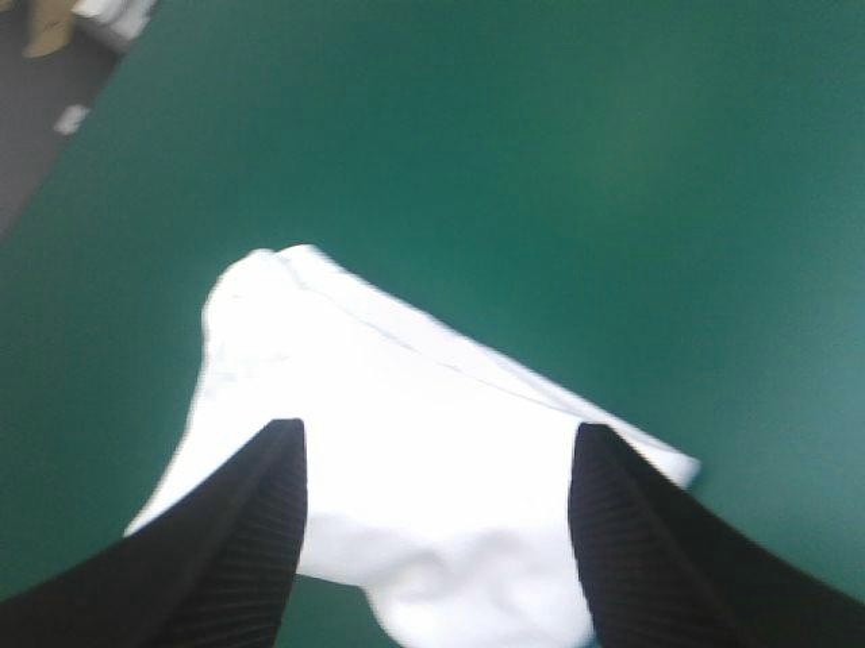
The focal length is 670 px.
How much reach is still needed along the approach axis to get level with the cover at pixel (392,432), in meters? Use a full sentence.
Looking down the gripper's axis, the fingertips are behind the cover at pixel (392,432) by 0.179 m.
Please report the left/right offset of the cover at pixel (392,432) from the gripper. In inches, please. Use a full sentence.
The sideways correction needed to align the end effector with the cover at pixel (392,432) is 0.8 in to the left.
